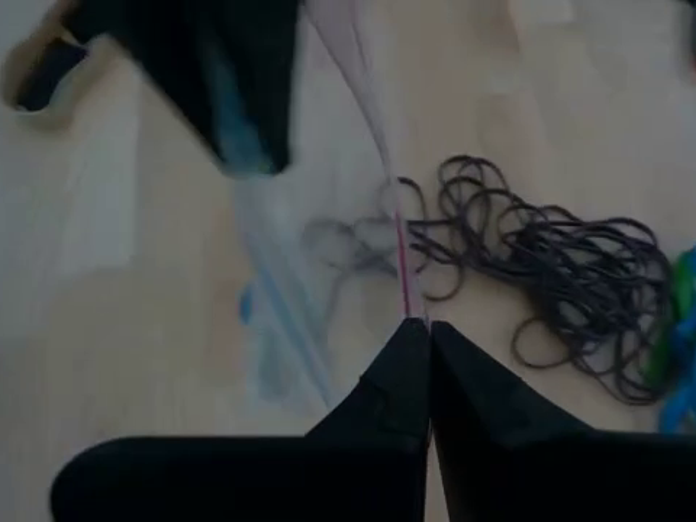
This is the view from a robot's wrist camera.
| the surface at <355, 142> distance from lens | 0.295 metres |
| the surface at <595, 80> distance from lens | 0.298 metres |
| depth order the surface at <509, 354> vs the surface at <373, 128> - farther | the surface at <373, 128> |
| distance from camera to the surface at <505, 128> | 0.291 metres |
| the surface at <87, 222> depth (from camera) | 0.290 metres |
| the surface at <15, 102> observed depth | 0.305 metres |
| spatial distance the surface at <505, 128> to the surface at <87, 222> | 0.262 metres |
